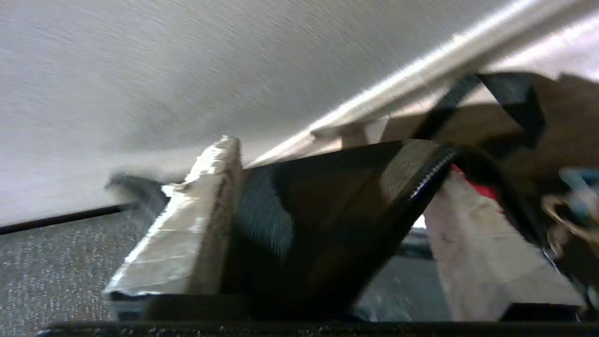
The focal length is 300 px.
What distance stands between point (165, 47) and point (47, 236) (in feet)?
1.899

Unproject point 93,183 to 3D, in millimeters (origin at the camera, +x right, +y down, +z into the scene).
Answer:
(-268, 17, 387)

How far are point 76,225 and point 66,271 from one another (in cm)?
8.4

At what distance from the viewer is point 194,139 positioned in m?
0.317

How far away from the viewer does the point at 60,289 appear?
534 mm

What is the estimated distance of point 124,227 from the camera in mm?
614

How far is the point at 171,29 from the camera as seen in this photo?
148mm

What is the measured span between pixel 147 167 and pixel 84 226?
330mm

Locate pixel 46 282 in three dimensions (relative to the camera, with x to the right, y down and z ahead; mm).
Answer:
(-450, 198, 527)

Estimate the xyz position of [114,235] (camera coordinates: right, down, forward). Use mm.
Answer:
(-374, 132, 601)

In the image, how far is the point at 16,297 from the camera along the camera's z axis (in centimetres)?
50.1

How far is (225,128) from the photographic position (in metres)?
0.315

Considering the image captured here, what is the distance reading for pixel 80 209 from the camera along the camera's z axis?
529mm

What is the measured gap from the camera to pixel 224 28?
0.518 feet

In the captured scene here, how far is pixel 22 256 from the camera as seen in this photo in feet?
1.703
